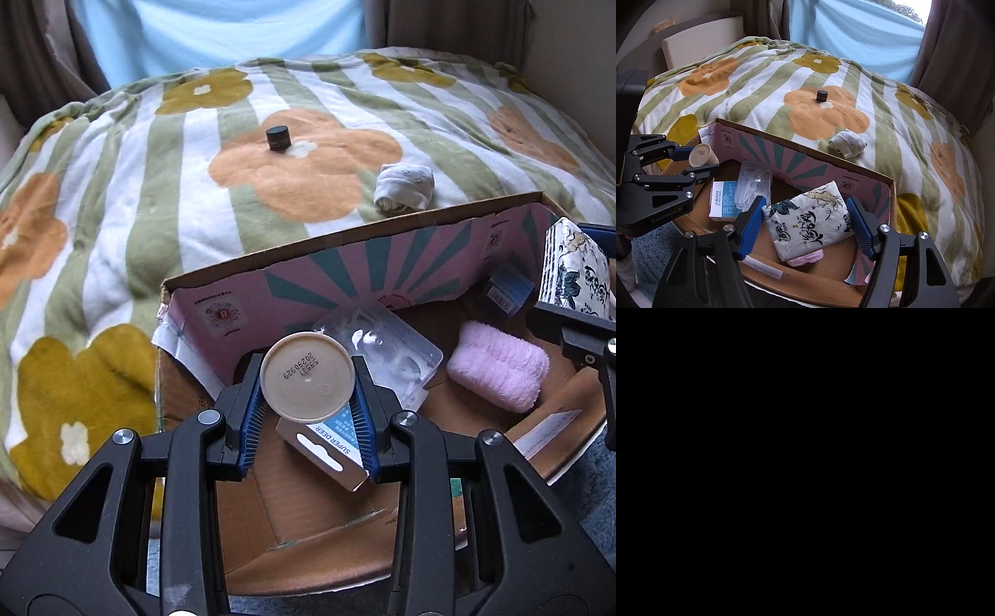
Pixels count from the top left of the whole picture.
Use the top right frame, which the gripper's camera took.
What is the distance between the white tissue pack at column 810, row 218 and point column 924, row 177, measured point to point? 34.2 cm
Distance from camera to point column 753, row 258 minus distance to the white tissue pack at column 810, row 218: what is it? 3.8 cm
How far does point column 717, row 206 lie from the point of view of this shot? 19.1 cm
Measure point column 717, row 206 to point column 879, row 118, straight line. 47.5 cm
How far back from the lens is point column 924, row 177? 27.5 cm
